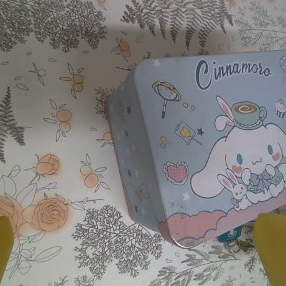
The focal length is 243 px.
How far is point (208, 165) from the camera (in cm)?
16.9
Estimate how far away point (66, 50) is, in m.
0.22
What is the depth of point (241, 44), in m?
0.31
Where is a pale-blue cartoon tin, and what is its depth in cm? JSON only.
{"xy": [220, 143], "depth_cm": 17.6}
